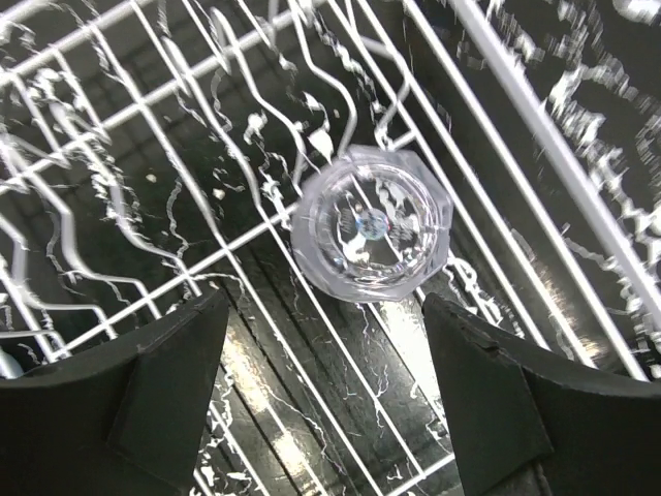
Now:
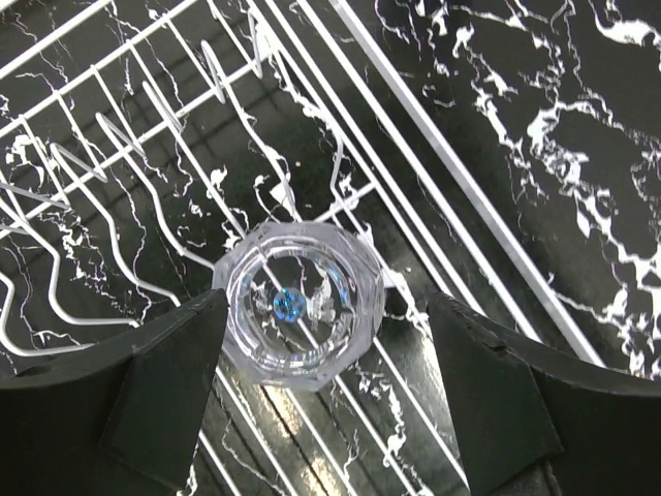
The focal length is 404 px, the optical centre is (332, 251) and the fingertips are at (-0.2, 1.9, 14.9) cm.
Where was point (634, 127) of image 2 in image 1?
[647, 92]
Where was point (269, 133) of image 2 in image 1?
[307, 82]
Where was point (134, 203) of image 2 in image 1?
[169, 143]
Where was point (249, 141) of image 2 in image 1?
[287, 87]
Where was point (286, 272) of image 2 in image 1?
[371, 194]
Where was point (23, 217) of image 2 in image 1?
[44, 158]
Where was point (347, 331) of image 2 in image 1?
[426, 249]
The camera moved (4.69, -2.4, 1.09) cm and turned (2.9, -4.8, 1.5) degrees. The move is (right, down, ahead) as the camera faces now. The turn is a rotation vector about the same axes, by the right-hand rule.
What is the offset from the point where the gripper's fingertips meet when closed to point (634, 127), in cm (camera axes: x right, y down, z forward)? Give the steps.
In image 1: (647, 92)
Lens distortion: small
Without the rotation = (647, 92) rotated by (-2.9, 4.8, -1.5) degrees = (694, 96)
Parallax in x = 694 - 634 = 60 px
Pixels from centre = 694 - 332 = 362 px
Depth = (focal length × move right - pixels from centre × move ahead) / parallax = (404 × 4.69 - 362 × 1.09) / 60 = (1894.76 - 394.58) / 60 = 1500.18 / 60 = 25.0 cm
Right of the camera ≈ 19.0 cm
Down from the camera ≈ -7.8 cm
From the fingertips = (right, down, depth) - fingertips = (19.0, -7.8, 25.0) - (-0.2, 1.9, 14.9) = (19.2, -9.7, 10.1) cm
If I closed now, would that point be between the fingertips? no
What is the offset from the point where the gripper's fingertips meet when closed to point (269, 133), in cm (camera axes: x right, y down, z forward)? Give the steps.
In image 1: (307, 82)
Lens distortion: small
Without the rotation = (307, 82) rotated by (-2.9, 4.8, -1.5) degrees = (337, 106)
Parallax in x = 337 - 269 = 68 px
Pixels from centre = 337 - 332 = 5 px
Depth = (focal length × move right - pixels from centre × move ahead) / parallax = (404 × 4.69 - 5 × 1.09) / 68 = (1894.76 - 5.45) / 68 = 1889.31 / 68 = 27.8 cm
Right of the camera = (x - centre x) × depth / focal length = (269 - 332) × 27.8 / 404 = -4.3 cm
Down from the camera = (y - centre y) × depth / focal length = (133 - 251) × 27.8 / 404 = -8.1 cm
From the fingertips = (right, down, depth) - fingertips = (-4.3, -8.1, 27.8) - (-0.2, 1.9, 14.9) = (-4.1, -10.0, 12.9) cm
If I closed now, would that point be between the fingertips? no
